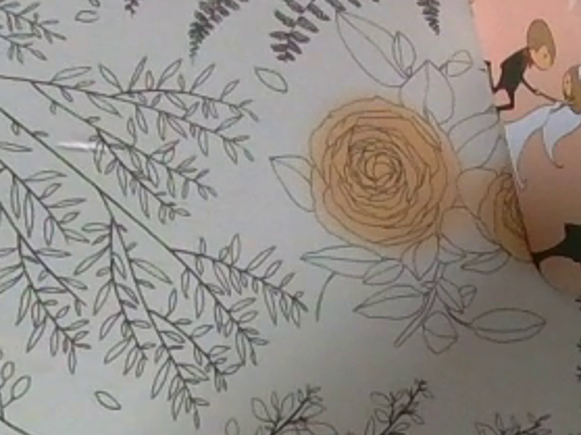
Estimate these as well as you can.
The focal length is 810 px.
From this vantage point, how far off is the surface at (x=557, y=40)? Tell me briefly.

I'd estimate 0.186 m.

From this vantage point, how far off is the surface at (x=28, y=186)? Tell me briefly.

I'd estimate 0.179 m.

From this vantage point, how far off is the surface at (x=546, y=296)? Tell me briefly.

I'd estimate 0.205 m.

From this vantage point, how far off is the surface at (x=11, y=277)? Tell me briefly.

I'd estimate 0.173 m.

From this vantage point, how far off is the surface at (x=336, y=313)? Tell me briefly.

I'd estimate 0.190 m.

